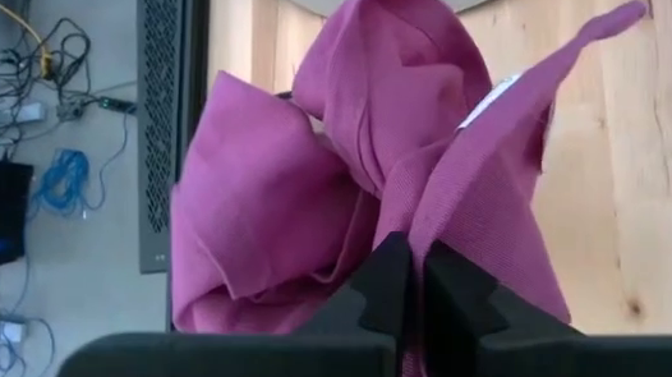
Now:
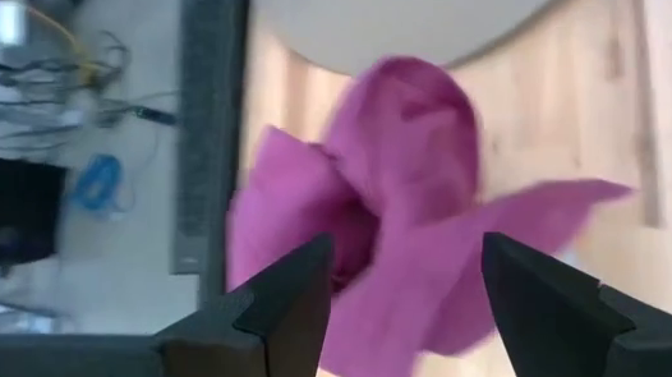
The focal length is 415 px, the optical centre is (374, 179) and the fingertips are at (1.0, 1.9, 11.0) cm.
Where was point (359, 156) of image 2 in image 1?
[344, 105]
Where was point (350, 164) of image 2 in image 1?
[332, 118]
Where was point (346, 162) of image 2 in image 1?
[327, 117]
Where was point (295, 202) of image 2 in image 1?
[258, 173]
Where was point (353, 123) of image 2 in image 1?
[332, 59]
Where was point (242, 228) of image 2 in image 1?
[181, 210]
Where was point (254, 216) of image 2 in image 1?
[199, 195]
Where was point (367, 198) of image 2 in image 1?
[357, 168]
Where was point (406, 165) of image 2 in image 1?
[408, 125]
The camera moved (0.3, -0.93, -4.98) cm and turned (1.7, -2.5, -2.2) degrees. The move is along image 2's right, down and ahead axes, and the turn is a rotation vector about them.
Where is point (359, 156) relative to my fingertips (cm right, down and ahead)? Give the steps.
Match in image 1: (344, 105)
Lens distortion: small
Corrected for the turn = (344, 105) rotated by (-1.7, 2.5, 2.2) degrees = (365, 117)
Parallax in y = 117 - 156 = -39 px
Pixels from centre = 117 - 179 = -62 px
Depth = (focal length * move down - pixels from centre * move ahead) / parallax = (415 * (-0.93) - (-62) * (-4.98)) / (-39) = (-385.95 - 308.76) / (-39) = -694.71 / (-39) = 17.8 cm
Right of the camera = (x - centre x) * depth / focal length = (359 - 374) * 17.8 / 415 = -0.6 cm
Down from the camera = (y - centre y) * depth / focal length = (156 - 179) * 17.8 / 415 = -1.0 cm
Offset = (right, down, depth) - fingertips = (-0.6, -1.0, 17.8) - (1.0, 1.9, 11.0) = (-1.6, -2.9, 6.8) cm
Between the fingers? no
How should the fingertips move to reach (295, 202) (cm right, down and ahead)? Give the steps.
Match in image 1: (258, 173)
Lens distortion: small
Corrected for the turn = (258, 173) rotated by (-1.7, 2.5, 2.2) degrees = (277, 181)
Parallax in y = 181 - 202 = -21 px
Pixels from centre = 181 - 179 = 2 px
Depth = (focal length * move down - pixels from centre * move ahead) / parallax = (415 * (-0.93) - 2 * (-4.98)) / (-21) = (-385.95 - (-9.96)) / (-21) = -375.99 / (-21) = 17.9 cm
Right of the camera = (x - centre x) * depth / focal length = (295 - 374) * 17.9 / 415 = -3.4 cm
Down from the camera = (y - centre y) * depth / focal length = (202 - 179) * 17.9 / 415 = 1.0 cm
Offset = (right, down, depth) - fingertips = (-3.4, 1.0, 17.9) - (1.0, 1.9, 11.0) = (-4.4, -0.9, 6.9) cm
Between the fingers? no
